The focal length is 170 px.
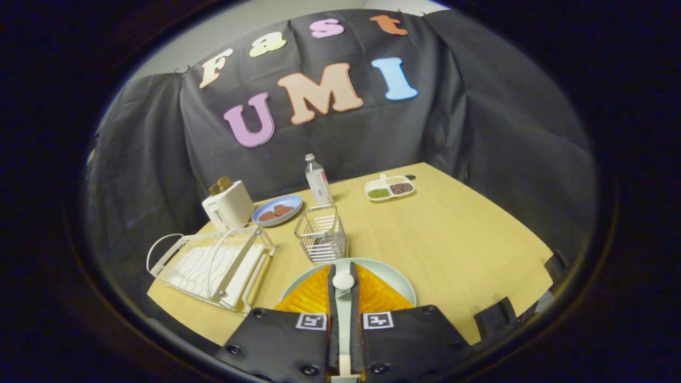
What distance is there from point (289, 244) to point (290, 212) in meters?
0.159

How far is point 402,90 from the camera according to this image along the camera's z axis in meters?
0.661

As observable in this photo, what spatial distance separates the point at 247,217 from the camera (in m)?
0.648

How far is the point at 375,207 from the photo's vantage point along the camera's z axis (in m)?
0.507

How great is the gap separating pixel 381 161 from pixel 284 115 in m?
0.556

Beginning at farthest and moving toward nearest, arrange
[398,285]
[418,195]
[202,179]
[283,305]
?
[202,179] > [418,195] > [398,285] > [283,305]

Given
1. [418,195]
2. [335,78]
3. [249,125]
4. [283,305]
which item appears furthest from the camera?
[249,125]

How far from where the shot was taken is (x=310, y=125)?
763 millimetres

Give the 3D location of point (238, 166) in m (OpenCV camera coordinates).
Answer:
(-0.607, -0.213, 0.866)

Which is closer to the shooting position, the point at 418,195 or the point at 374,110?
the point at 418,195

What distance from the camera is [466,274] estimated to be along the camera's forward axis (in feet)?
0.681

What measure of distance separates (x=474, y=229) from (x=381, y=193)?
12.55 inches

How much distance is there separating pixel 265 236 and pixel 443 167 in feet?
2.932

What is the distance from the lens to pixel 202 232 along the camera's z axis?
2.172 feet

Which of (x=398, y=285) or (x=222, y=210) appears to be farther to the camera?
(x=222, y=210)

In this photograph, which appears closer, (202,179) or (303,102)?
(303,102)

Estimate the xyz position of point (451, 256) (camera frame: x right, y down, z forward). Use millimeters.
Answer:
(199, 123, 258)

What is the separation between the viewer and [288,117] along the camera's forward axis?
0.746 meters

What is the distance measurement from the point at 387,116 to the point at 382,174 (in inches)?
12.87

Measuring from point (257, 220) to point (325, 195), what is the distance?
0.287 m

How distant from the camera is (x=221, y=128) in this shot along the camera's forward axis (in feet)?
2.480

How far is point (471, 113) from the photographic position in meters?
0.634

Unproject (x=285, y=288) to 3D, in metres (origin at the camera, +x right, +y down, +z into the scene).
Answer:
(-0.115, 0.205, 0.291)
